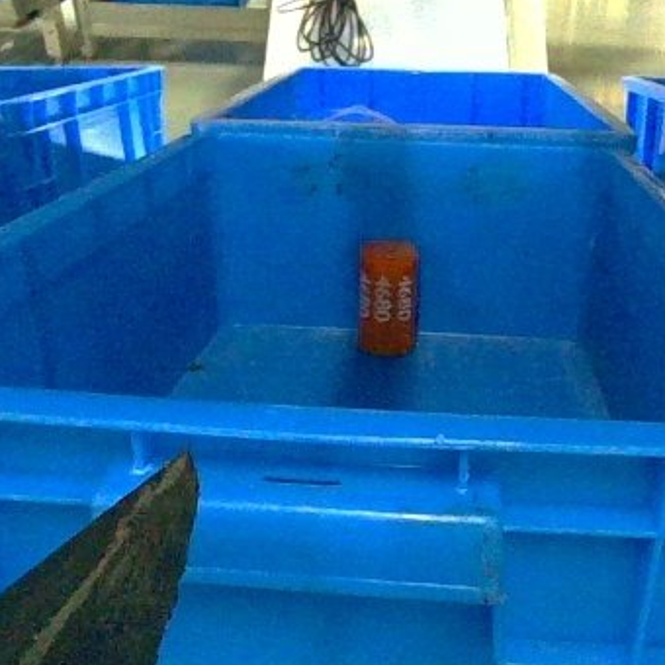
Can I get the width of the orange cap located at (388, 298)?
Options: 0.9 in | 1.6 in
1.6 in
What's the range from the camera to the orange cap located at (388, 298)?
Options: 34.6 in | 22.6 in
22.6 in
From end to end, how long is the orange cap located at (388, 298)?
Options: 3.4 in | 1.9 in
3.4 in
